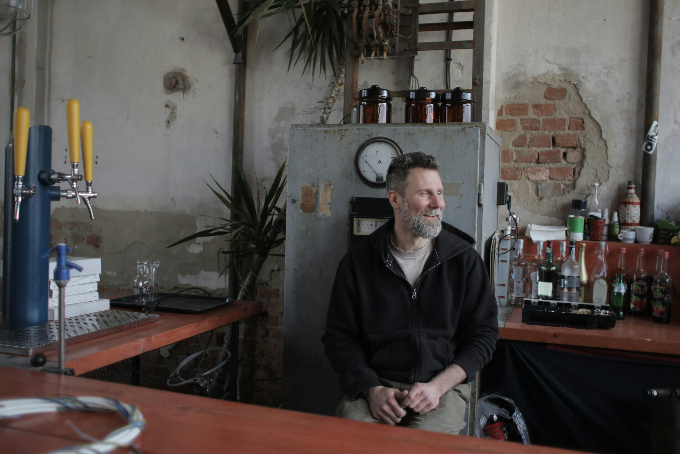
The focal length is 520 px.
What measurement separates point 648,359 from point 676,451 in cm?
36

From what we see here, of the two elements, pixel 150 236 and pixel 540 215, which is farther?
pixel 150 236

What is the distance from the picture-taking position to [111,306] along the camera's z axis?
2144 millimetres

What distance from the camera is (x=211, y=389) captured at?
2.63 metres

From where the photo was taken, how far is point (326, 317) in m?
2.25

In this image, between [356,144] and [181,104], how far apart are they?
5.85 feet

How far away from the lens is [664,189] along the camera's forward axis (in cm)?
268

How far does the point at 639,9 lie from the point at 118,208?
3.45 m

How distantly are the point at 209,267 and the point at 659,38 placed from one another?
2.94 meters

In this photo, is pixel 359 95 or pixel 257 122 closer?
pixel 359 95

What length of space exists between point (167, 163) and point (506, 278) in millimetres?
2327

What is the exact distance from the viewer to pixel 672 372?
2036mm

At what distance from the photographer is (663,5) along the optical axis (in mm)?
2651

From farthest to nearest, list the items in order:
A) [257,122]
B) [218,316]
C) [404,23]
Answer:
[257,122]
[404,23]
[218,316]

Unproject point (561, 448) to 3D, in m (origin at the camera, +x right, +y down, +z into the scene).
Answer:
(0.44, 0.44, 1.02)

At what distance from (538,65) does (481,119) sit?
2.26ft

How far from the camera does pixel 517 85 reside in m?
2.90

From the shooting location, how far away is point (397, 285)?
1.89 m

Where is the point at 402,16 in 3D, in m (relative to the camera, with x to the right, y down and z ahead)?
(0.31, -1.05, 2.57)

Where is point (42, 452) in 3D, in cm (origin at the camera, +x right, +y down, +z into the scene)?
(-48, 36, 84)

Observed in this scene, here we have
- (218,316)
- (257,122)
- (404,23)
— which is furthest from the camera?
(257,122)

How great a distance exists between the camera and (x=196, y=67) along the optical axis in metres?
3.45

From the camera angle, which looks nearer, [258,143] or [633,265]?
[633,265]
